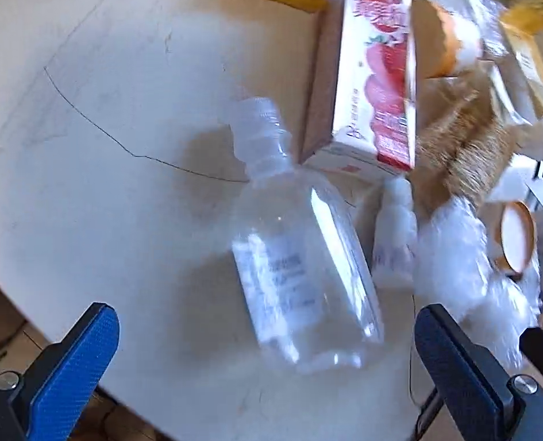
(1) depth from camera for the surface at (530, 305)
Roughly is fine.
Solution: 20 centimetres from the camera.
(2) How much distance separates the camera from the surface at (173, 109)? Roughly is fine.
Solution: Looks like 18 centimetres.
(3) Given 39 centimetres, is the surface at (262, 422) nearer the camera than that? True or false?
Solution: True
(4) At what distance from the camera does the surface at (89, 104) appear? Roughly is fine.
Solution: Depth: 17 centimetres.
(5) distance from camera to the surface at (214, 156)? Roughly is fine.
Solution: The depth is 19 centimetres.
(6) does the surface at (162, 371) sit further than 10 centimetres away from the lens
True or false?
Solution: True
